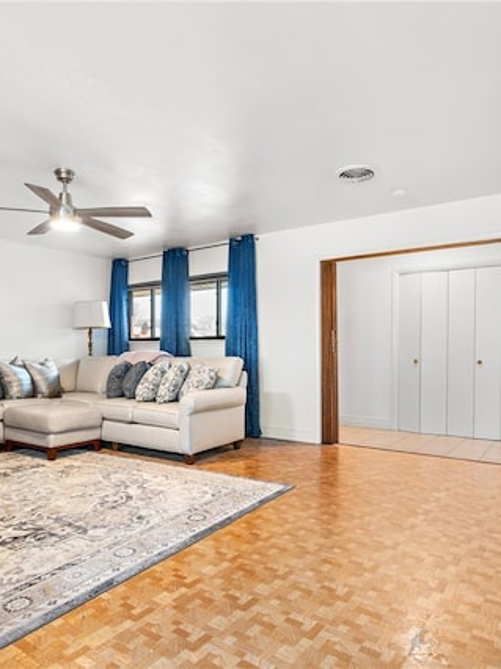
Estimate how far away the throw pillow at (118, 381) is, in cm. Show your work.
Edges: (122, 361), (112, 398)
Real size ≈ 42.9 cm
Size in pixels = √((122 − 112)² + (398 − 361)²) = 38 px
Focal length ≈ 470 px
Depth = focal length × real size ÷ size in pixels = 470 × 42.9 ÷ 38 = 530.6 cm
